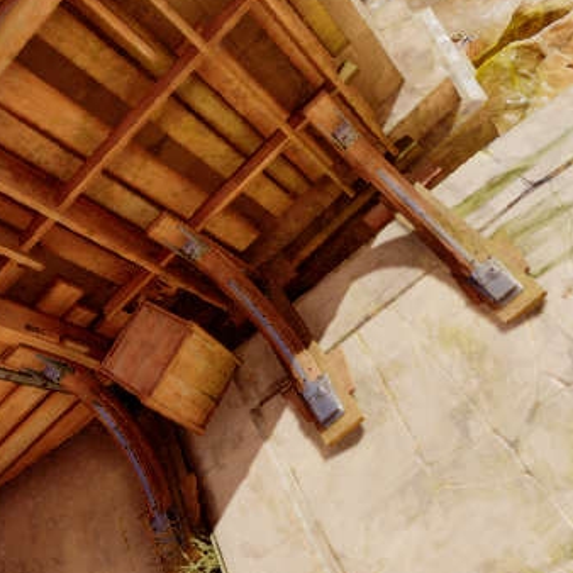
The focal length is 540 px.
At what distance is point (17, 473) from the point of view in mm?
4386

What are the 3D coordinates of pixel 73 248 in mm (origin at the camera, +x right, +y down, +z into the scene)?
(-1453, -264, 3511)

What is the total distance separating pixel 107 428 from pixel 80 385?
366 millimetres

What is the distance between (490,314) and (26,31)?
9.79 feet

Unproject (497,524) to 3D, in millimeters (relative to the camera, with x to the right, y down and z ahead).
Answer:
(999, 1138, 3021)

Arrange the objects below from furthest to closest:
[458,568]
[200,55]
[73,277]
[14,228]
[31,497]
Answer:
[31,497], [73,277], [14,228], [458,568], [200,55]

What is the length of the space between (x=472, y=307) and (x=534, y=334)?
0.36m

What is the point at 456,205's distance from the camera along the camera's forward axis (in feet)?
12.7

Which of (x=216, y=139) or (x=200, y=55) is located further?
(x=216, y=139)

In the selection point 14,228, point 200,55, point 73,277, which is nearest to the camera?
point 200,55

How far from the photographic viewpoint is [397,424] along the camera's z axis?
3.42 metres

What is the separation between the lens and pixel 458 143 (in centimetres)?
417

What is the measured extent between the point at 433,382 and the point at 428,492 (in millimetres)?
597

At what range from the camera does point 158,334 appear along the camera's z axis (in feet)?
11.6

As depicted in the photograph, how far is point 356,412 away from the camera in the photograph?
3.42 m

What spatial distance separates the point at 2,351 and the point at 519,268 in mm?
3269

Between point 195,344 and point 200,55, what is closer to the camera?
point 200,55

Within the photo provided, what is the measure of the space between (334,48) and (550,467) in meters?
2.61

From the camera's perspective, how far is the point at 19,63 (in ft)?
8.45

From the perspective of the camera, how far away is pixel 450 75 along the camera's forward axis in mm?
4157

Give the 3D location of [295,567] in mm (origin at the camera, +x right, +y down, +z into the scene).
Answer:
(17, 1514, 3243)

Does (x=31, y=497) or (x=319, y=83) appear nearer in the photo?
(x=319, y=83)

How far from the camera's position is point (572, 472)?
9.85 feet
